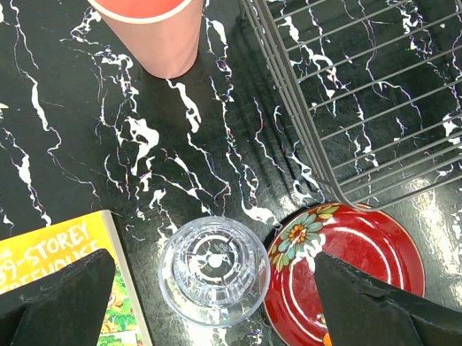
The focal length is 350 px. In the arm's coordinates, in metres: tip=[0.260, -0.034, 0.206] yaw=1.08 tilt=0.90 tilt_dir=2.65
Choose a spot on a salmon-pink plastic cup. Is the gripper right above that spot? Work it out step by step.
Salmon-pink plastic cup: at (158, 29)
Going straight down, the gripper lands at: (217, 239)
Error right in the picture ≈ -0.041 m
Error up in the picture ≈ 0.147 m
Picture right, in the arm's axes = (cos(yaw), sin(yaw)) = (cos(1.08), sin(1.08)) = (0.471, 0.882)
Picture up, in the arm's axes = (-sin(yaw), cos(yaw)) = (-0.882, 0.471)
Move = error right · picture right + error up · picture up = -0.041 · (0.471, 0.882) + 0.147 · (-0.882, 0.471) = (-0.149, 0.033) m
Target = tip + move = (0.260, -0.034) + (-0.149, 0.033) = (0.111, -0.001) m
Length of the move = √((-0.149)² + 0.033²) = 0.153 m
Lined up (within 0.02 m)? 0.153 ≥ 0.02, so no
